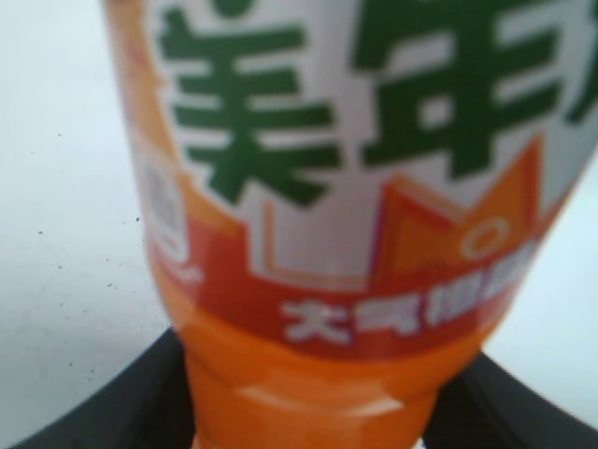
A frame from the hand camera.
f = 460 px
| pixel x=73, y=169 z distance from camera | 23.0 centimeters |
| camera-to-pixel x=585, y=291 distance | 21.0 centimeters |
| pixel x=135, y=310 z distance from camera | 19.0 centimeters |
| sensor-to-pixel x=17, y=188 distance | 22.3 centimeters |
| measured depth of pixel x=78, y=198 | 22.1 centimeters |
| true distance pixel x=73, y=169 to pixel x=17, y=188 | 2.6 centimeters |
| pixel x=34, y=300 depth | 19.1 centimeters |
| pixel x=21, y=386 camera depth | 17.0 centimeters |
